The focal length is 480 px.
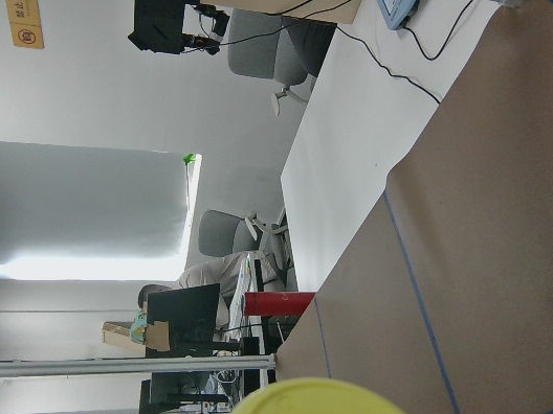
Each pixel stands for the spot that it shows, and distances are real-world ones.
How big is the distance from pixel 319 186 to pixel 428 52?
60.1cm

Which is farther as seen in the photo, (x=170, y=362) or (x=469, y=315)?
(x=170, y=362)

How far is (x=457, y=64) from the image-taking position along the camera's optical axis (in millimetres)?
811

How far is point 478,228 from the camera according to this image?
0.591 meters

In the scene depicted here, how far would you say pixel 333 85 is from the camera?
4.411ft

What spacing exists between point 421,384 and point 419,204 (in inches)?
10.11

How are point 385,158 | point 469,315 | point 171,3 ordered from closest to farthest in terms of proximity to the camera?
point 469,315
point 385,158
point 171,3

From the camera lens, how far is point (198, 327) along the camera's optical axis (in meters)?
2.234

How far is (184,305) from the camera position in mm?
2155

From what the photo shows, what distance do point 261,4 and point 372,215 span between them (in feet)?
2.067

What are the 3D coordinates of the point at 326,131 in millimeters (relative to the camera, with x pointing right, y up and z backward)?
(143, 218, -1387)

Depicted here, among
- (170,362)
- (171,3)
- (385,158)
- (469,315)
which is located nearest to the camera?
(469,315)

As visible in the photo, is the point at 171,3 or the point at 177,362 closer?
the point at 171,3

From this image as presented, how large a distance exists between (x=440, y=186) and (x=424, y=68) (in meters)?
0.337

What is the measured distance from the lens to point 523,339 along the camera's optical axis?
1.705ft

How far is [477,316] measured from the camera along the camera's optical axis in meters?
0.590

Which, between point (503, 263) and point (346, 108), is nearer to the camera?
point (503, 263)

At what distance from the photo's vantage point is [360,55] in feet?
3.876

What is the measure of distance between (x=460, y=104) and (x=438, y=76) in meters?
0.256

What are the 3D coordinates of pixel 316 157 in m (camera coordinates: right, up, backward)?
(0.121, 0.150, -1.457)

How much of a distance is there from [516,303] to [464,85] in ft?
0.914

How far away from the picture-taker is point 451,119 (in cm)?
64.6

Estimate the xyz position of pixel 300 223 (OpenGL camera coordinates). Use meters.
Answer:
(0.077, -0.053, -1.587)
